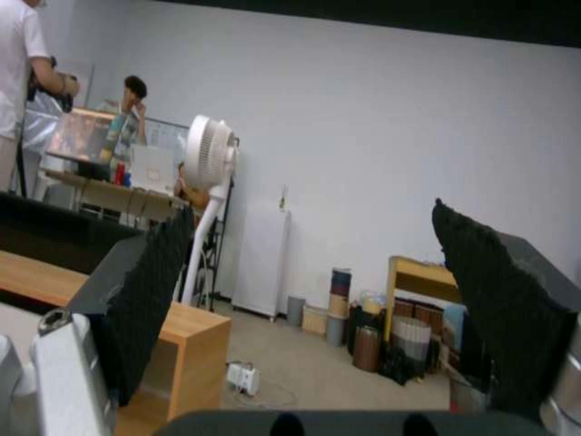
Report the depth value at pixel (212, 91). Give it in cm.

432.6 cm

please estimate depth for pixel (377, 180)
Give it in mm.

3871 mm

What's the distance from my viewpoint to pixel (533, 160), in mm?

3653 mm

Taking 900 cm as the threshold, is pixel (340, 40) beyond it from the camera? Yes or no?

no

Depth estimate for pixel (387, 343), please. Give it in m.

2.563 m

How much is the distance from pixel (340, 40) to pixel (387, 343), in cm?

316.8 cm

